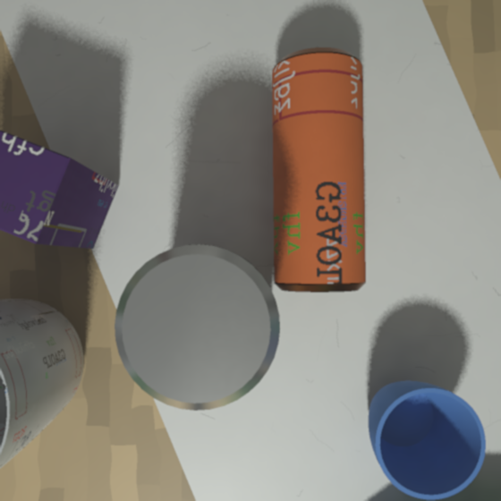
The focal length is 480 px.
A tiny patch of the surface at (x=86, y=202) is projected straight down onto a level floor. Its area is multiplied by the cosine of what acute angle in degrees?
~90 degrees
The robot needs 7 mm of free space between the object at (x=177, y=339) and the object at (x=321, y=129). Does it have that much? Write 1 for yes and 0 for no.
0
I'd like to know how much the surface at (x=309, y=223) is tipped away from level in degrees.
~18 degrees
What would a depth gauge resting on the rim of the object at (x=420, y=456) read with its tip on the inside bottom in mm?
~47 mm
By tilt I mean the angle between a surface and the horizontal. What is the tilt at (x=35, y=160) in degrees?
~0 degrees
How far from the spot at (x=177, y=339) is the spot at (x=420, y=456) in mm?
~192 mm
